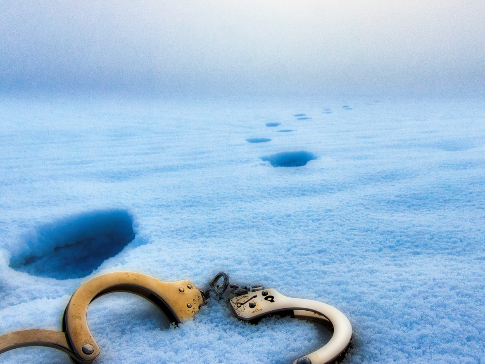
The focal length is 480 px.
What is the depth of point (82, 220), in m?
0.539
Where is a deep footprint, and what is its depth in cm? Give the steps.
Position in the image: (74, 245)
Edges: (12, 267), (132, 225)
Apparent span = sqrt((132 - 12)^2 + (267 - 225)^2) = 127 px
Physical span: about 14.0 cm
Depth = focal length * physical span / apparent span = 480 * 14.0 / 127 = 52.9 cm
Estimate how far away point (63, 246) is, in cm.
53.0
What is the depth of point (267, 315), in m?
0.349
